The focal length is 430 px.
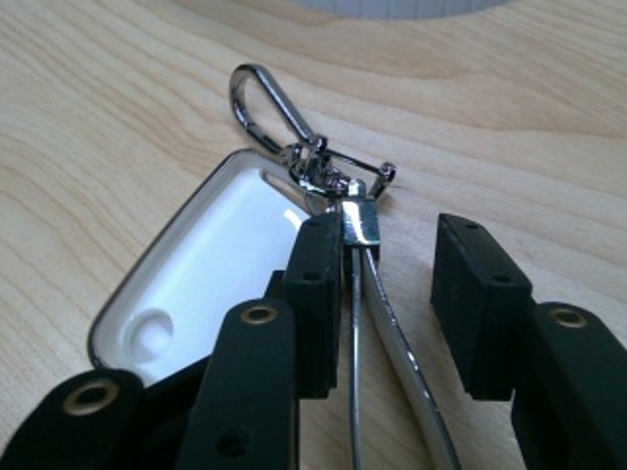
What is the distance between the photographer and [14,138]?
0.15 metres

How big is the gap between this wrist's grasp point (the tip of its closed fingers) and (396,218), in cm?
1.5

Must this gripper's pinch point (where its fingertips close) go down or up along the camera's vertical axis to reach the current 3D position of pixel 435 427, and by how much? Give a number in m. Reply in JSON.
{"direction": "down", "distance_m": 0.037}

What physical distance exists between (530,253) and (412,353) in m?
0.04

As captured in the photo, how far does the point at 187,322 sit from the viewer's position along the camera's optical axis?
0.373 feet

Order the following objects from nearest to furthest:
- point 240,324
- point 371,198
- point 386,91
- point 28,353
point 240,324, point 371,198, point 28,353, point 386,91

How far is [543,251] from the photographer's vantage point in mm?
109

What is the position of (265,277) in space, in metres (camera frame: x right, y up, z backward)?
(-0.012, -0.011, -0.114)

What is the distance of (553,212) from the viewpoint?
11.4cm

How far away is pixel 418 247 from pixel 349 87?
6.3 centimetres

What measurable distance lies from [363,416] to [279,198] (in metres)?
0.06

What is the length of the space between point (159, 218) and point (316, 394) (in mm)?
80

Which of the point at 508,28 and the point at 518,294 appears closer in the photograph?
the point at 518,294

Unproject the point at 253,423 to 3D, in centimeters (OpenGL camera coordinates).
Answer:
(-0.7, -2.1, -4.9)

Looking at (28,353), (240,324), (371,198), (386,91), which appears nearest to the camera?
(240,324)

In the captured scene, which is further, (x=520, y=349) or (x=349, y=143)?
(x=349, y=143)

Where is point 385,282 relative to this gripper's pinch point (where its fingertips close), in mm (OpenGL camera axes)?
(0, -6, -1)

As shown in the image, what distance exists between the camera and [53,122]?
0.15 meters

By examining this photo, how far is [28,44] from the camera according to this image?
17.4 cm

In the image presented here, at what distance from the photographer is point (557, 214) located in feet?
0.37

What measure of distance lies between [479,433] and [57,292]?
116 mm

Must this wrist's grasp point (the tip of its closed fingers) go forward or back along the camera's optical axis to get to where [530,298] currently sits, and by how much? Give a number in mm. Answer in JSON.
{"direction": "back", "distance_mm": 44}

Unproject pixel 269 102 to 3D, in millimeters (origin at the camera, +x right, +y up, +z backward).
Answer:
(-15, 44, -145)

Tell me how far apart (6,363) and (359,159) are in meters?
0.11

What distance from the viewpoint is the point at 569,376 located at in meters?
0.05

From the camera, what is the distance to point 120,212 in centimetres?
13.3
